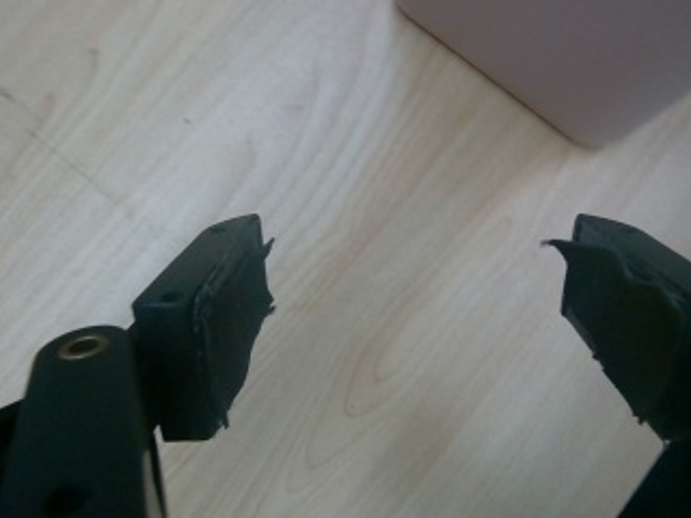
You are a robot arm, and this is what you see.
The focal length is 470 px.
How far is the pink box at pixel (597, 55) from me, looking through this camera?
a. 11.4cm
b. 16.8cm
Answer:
b
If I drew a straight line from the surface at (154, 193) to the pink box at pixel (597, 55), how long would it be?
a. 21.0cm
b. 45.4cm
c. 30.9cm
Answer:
a
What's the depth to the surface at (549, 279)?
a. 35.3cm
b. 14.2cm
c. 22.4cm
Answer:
c
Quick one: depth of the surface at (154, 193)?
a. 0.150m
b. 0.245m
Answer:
b
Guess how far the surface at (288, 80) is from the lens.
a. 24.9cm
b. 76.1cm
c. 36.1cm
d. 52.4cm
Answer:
a
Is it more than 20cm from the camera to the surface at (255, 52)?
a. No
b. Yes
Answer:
b
